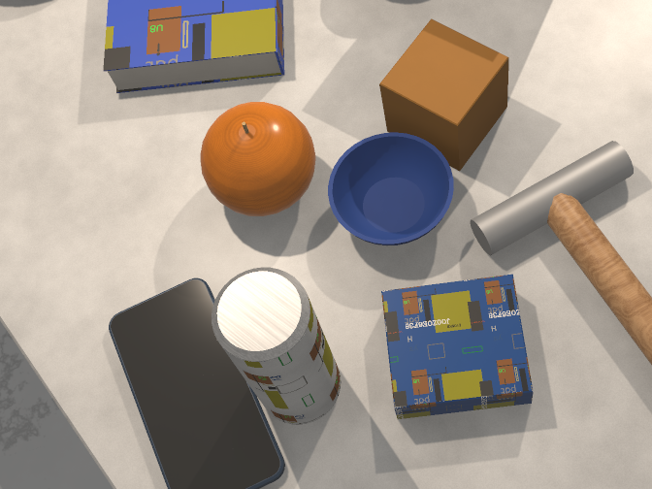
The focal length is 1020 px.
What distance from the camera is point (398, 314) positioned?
2.094 feet

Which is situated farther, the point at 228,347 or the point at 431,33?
the point at 431,33

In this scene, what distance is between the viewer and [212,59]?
0.742 metres

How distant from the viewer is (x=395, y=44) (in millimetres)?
757

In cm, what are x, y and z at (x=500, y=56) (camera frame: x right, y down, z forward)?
(11.4, -12.3, 66.7)

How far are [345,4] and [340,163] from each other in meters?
0.159

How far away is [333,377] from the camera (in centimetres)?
61.9

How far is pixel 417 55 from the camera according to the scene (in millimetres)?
676

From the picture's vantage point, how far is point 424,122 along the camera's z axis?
2.218ft

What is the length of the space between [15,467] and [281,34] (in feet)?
2.836

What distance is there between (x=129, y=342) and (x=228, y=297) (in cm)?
16.1

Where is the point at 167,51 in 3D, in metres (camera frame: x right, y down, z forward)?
(-0.116, -0.140, 0.746)

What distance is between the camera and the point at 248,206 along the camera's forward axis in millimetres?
669

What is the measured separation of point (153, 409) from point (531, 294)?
254 millimetres

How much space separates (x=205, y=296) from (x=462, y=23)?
280 mm

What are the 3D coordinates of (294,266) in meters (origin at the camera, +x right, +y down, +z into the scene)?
(-0.021, 0.015, 0.692)

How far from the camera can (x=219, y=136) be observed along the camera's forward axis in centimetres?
66.4

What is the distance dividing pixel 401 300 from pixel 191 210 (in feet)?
0.569

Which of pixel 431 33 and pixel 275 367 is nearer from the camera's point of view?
pixel 275 367

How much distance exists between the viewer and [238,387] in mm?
652
